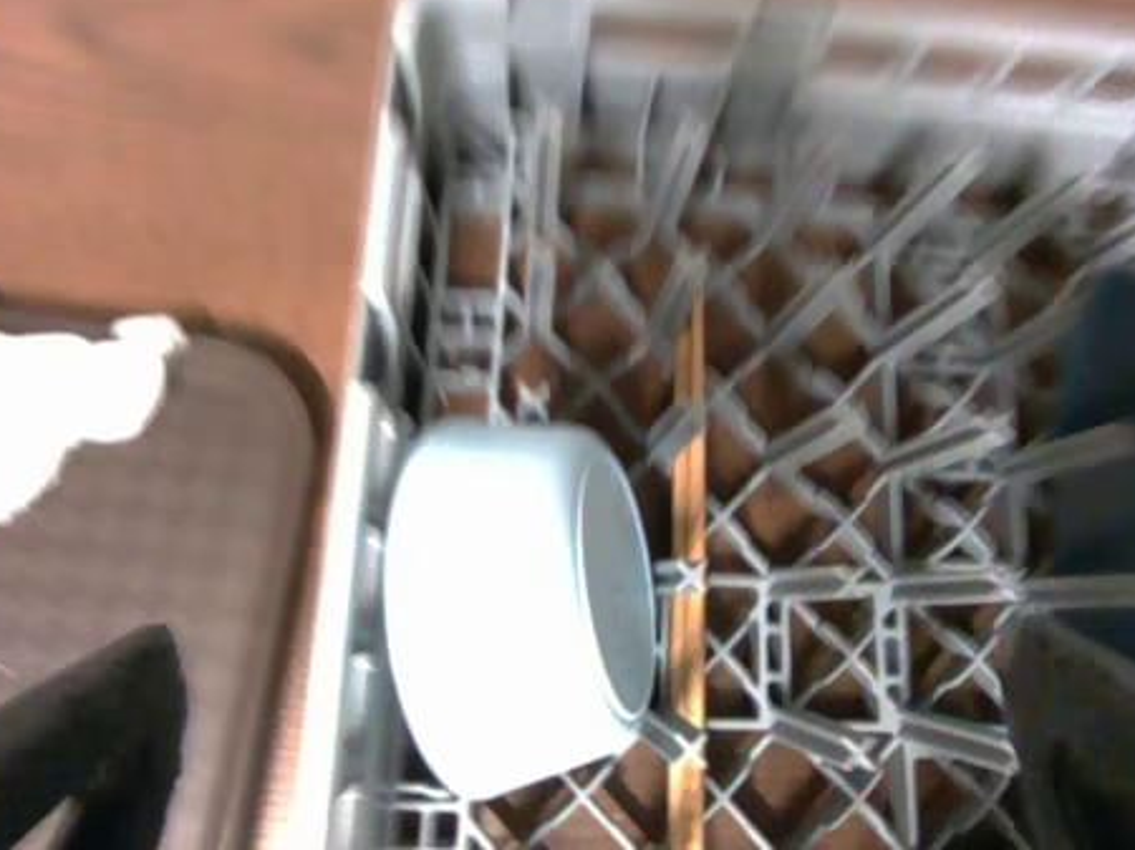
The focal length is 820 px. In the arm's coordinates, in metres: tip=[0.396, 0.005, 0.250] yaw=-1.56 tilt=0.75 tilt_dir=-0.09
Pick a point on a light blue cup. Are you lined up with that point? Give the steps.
Light blue cup: pixel (510, 611)
Where the gripper would land, going straight down: (557, 671)
Offset right in the image ≈ -0.013 m
Offset up in the image ≈ 0.015 m
Image right, in the arm's axes = (cos(yaw), sin(yaw)) = (cos(-1.56), sin(-1.56)) = (0.011, -1.000)
Image up, in the arm's axes = (-sin(yaw), cos(yaw)) = (1.000, 0.011)
Move = offset right × image right + offset up × image up = -0.013 × (0.011, -1.000) + 0.015 × (1.000, 0.011) = (0.015, 0.013) m
Target = tip + move = (0.396, 0.005) + (0.015, 0.013) = (0.411, 0.018) m
Length of the move = √(0.015² + 0.013²) = 0.01985 m
Lined up (within 0.02 m)? 0.01985 < 0.02, so yes
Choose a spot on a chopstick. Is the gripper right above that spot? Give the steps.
Chopstick: pixel (684, 548)
Where the gripper would land, going straight down: (557, 671)
Offset right in the image ≈ 0.051 m
Offset up in the image ≈ 0.044 m
Image right, in the arm's axes = (cos(yaw), sin(yaw)) = (cos(-1.56), sin(-1.56)) = (0.011, -1.000)
Image up, in the arm's axes = (-sin(yaw), cos(yaw)) = (1.000, 0.011)
Move = offset right × image right + offset up × image up = 0.051 × (0.011, -1.000) + 0.044 × (1.000, 0.011) = (0.045, -0.051) m
Target = tip + move = (0.396, 0.005) + (0.045, -0.051) = (0.441, -0.046) m
Length of the move = √(0.045² + (-0.051)²) = 0.068 m
Lined up (within 0.02 m)? 0.068 ≥ 0.02, so no
